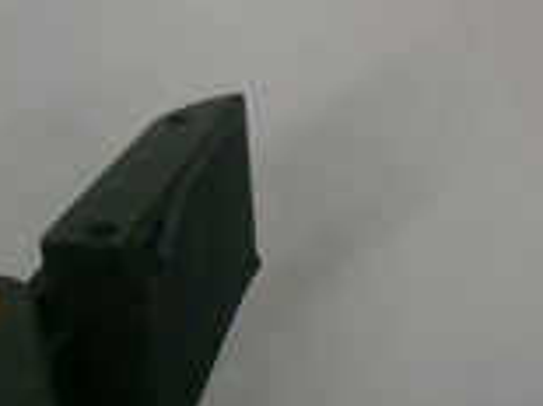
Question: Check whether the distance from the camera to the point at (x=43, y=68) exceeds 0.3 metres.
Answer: No

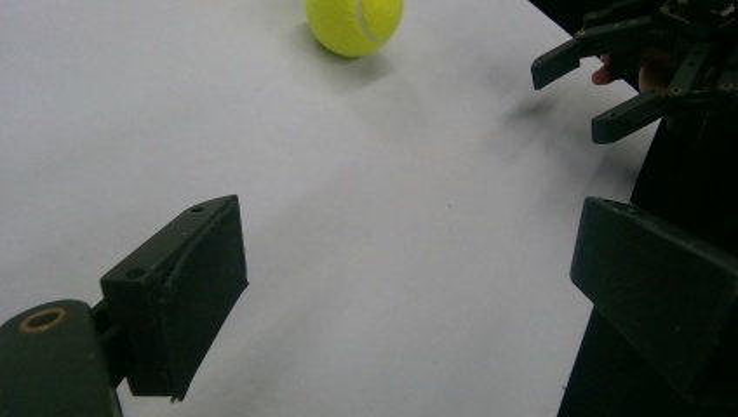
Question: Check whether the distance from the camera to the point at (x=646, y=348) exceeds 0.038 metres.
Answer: Yes

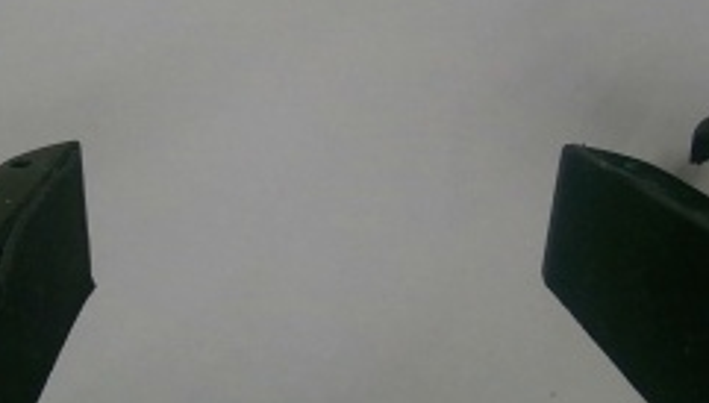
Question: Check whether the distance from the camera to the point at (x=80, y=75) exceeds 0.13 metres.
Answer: Yes

